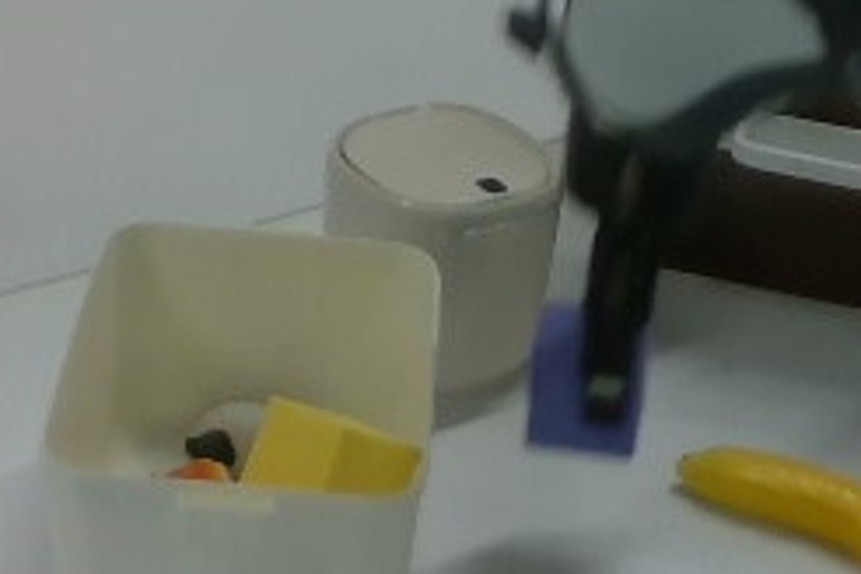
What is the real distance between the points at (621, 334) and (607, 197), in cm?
6.6
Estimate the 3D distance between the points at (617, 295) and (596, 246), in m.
0.047
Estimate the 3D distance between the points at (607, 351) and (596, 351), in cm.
0.5
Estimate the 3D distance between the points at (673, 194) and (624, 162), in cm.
2.9
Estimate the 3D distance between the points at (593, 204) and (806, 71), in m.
0.246
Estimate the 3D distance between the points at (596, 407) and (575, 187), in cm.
12.0
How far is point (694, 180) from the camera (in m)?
1.025
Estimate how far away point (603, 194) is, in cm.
102.7
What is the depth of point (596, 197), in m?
1.031
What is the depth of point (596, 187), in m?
1.027
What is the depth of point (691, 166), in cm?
101.7
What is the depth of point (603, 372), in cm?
105.8
